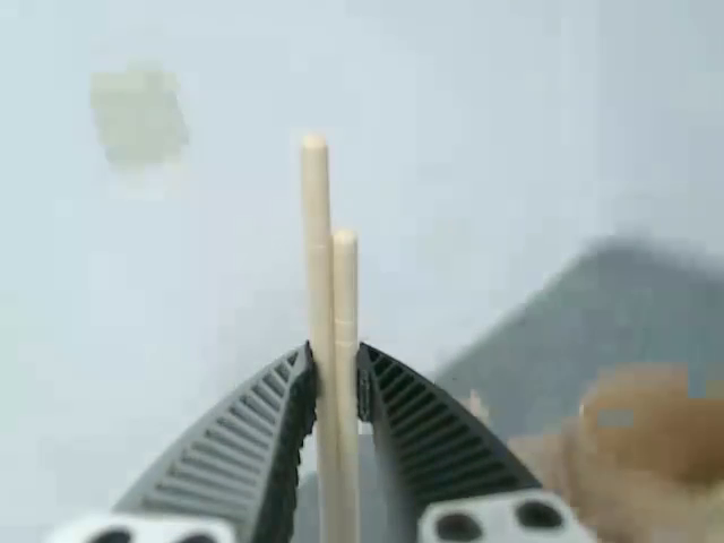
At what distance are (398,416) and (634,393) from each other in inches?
8.60

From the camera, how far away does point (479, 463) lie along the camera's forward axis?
8.7cm

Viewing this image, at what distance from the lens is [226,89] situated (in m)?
0.36

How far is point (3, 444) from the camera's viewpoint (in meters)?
0.35

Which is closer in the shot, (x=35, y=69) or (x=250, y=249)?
(x=35, y=69)

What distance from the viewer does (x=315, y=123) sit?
1.357 feet

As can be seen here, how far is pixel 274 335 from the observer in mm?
452

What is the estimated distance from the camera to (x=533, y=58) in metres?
0.54

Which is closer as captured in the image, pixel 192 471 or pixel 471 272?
pixel 192 471

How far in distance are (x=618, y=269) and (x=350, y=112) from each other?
0.43 metres

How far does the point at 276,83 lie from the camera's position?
38.5 cm

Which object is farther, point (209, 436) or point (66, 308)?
point (66, 308)

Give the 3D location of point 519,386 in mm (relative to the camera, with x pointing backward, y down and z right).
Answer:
(-546, 121, 170)

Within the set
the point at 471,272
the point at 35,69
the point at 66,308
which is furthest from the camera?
the point at 471,272

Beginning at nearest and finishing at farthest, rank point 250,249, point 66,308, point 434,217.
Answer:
1. point 66,308
2. point 250,249
3. point 434,217

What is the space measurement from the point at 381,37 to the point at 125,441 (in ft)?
1.26

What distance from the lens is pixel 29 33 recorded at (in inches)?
11.50

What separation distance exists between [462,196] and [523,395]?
21.8cm

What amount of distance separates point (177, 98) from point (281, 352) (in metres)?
0.23

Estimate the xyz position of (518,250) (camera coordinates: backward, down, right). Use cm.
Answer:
(-62.3, -2.7, 19.3)

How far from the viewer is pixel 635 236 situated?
0.71m

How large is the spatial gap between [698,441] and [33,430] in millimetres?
414

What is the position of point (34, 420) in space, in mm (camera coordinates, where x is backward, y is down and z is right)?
(-357, 103, -227)
